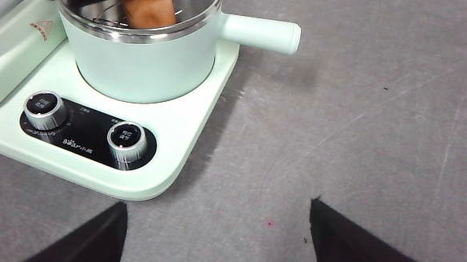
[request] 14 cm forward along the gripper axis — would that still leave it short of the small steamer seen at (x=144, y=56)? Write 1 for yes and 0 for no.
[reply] 1
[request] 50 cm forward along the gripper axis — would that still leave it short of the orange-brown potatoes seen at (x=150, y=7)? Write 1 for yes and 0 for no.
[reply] 0
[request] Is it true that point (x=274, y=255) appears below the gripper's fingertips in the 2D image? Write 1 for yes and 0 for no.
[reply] 1.
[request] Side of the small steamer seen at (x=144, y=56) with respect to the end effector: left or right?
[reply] Left, as far as I can tell.
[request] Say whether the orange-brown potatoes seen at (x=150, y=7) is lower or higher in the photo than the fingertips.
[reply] In the photo, the orange-brown potatoes seen at (x=150, y=7) appears higher than the fingertips.
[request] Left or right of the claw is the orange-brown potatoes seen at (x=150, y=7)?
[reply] I'm going with left.
